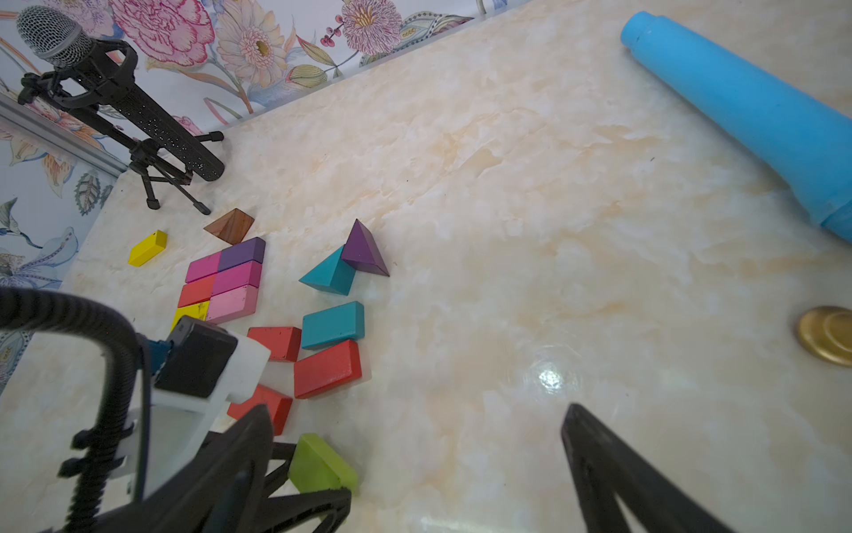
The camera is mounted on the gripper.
(1) Can you estimate how wide the building block seen at column 332, row 325 actually is? Give it in mm.
Solution: 33 mm
(2) Hey, which is nearer the camera, the building block seen at column 332, row 325 or the microphone seen at column 138, row 110?
[A] the microphone [B] the building block
Solution: [B]
(3) dist the microphone seen at column 138, row 110 to the building block seen at column 332, row 325?
[A] 201 mm [B] 382 mm
Solution: [B]
(4) What does the building block seen at column 332, row 325 measure lengthwise?
[A] 267 mm [B] 64 mm [C] 131 mm [D] 546 mm
Solution: [B]
